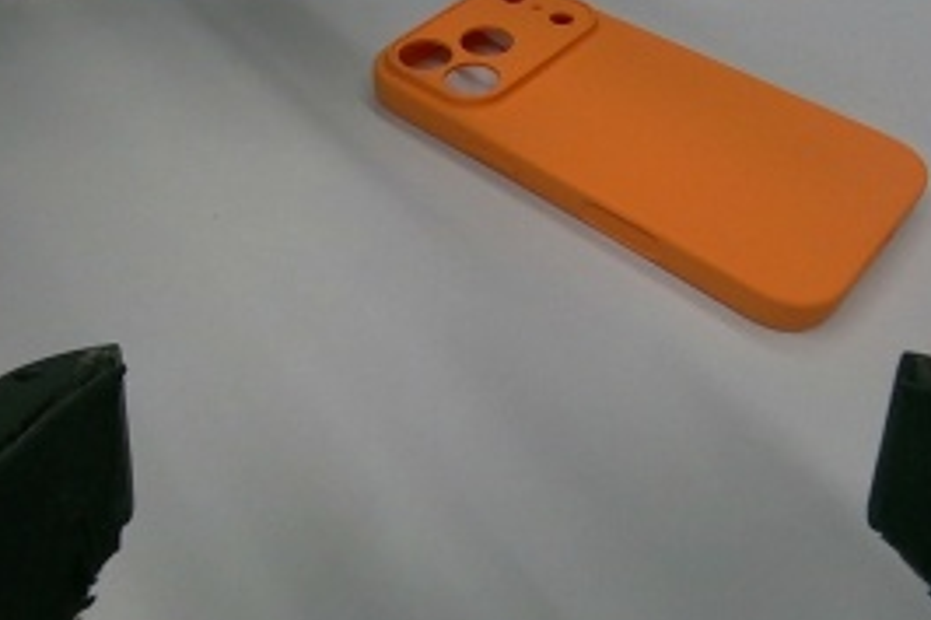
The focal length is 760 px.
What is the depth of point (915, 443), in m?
0.077
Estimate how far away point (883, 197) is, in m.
0.194
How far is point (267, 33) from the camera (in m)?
0.274
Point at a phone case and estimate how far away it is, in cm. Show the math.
Pixel: (652, 138)
Endpoints: (418, 27), (872, 254)
Apparent span = √((872 − 418)² + (254 − 27)²) = 508 px
Actual span ≈ 14.8 cm
Depth = focal length × actual span / apparent span = 760 × 14.8 / 508 = 22.1 cm
